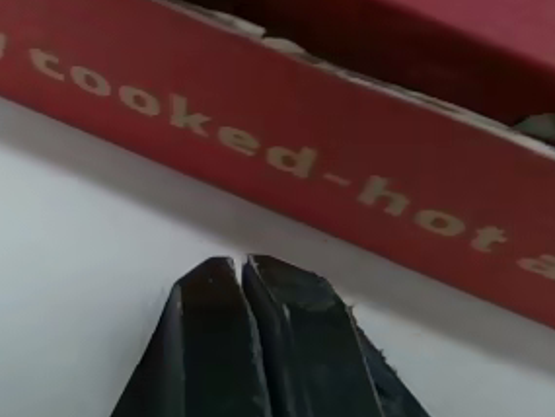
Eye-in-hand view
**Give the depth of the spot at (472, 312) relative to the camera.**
11.9 centimeters.

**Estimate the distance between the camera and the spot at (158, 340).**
7.5 centimeters.

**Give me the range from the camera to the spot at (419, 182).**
9.6 centimeters.

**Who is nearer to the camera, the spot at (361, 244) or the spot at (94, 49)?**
The spot at (94, 49).

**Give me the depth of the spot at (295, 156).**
9.9 centimeters.

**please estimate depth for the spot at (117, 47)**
9.1 centimeters.

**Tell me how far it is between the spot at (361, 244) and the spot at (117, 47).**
4.6 centimeters.

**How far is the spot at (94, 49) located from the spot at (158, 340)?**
3.9 centimeters.

